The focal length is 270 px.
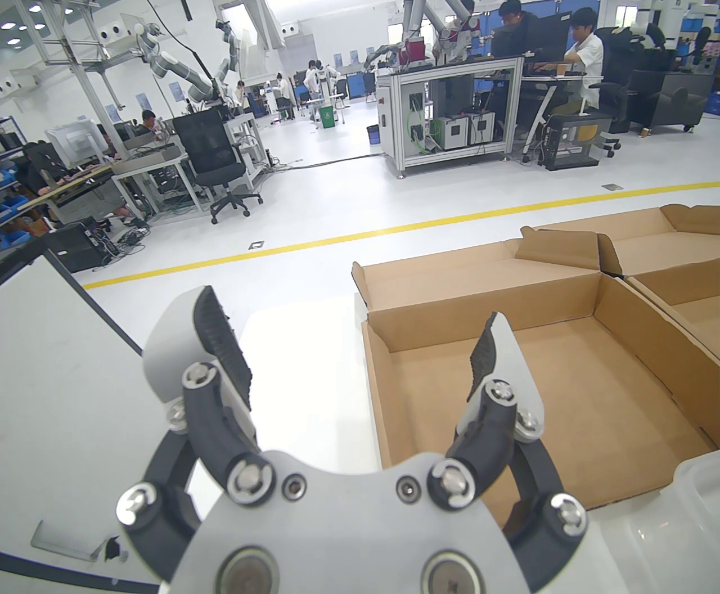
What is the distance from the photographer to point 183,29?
3.127 m

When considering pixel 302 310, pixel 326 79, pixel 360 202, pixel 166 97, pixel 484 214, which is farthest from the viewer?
pixel 326 79

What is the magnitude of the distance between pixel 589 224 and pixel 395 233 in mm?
1557

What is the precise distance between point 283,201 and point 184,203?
1.624 m

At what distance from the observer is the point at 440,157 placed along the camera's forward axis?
9.288 feet

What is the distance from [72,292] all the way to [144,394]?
246 millimetres

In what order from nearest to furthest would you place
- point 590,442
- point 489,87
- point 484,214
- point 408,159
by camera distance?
1. point 590,442
2. point 484,214
3. point 408,159
4. point 489,87

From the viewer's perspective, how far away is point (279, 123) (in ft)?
19.442

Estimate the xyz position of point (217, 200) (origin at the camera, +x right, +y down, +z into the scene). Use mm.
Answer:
(-1666, -1272, 3339)

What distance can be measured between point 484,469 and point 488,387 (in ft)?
0.081

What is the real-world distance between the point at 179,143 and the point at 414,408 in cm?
405.2

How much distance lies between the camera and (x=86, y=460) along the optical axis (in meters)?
0.387

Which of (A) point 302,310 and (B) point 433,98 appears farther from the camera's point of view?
(B) point 433,98

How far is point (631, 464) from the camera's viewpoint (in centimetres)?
22.0

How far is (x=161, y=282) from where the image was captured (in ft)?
7.105

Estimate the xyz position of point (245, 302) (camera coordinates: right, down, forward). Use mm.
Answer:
(-678, 11, 1741)

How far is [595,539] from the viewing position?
0.189 metres

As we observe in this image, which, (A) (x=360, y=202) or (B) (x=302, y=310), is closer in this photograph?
(B) (x=302, y=310)

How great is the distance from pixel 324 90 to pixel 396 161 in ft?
13.651

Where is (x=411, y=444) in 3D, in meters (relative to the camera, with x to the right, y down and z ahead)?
(0.062, 0.143, 0.265)

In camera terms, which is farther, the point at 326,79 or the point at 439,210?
the point at 326,79

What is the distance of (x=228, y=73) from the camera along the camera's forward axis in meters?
3.742

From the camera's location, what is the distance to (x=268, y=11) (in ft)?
12.897
